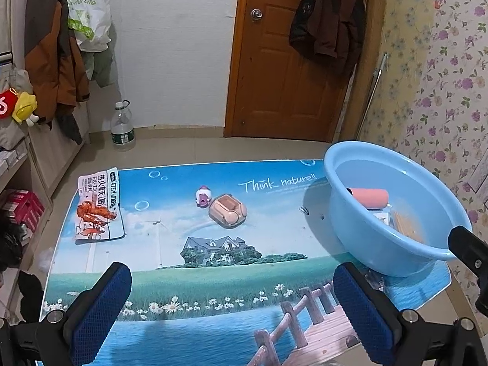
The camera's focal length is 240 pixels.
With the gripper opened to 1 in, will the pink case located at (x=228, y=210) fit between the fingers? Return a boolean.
False

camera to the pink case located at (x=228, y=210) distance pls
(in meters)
0.305 m.

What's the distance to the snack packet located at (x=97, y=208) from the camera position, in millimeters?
308 mm.

